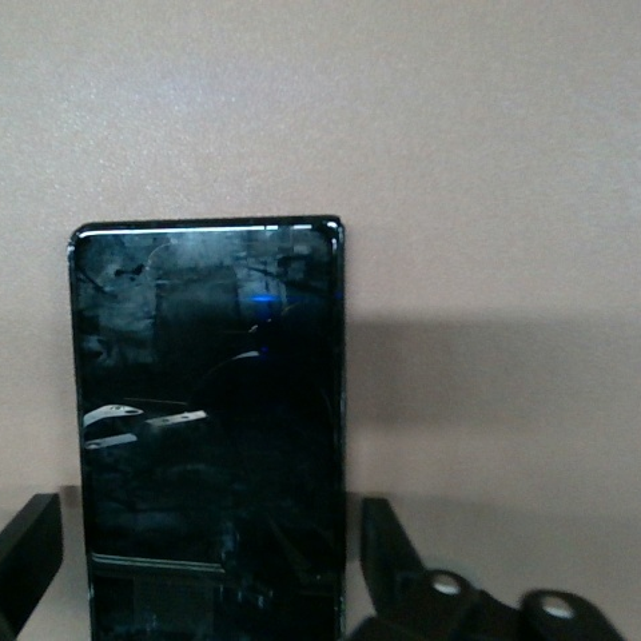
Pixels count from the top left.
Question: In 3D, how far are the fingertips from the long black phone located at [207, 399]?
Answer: Around 1.9 in.

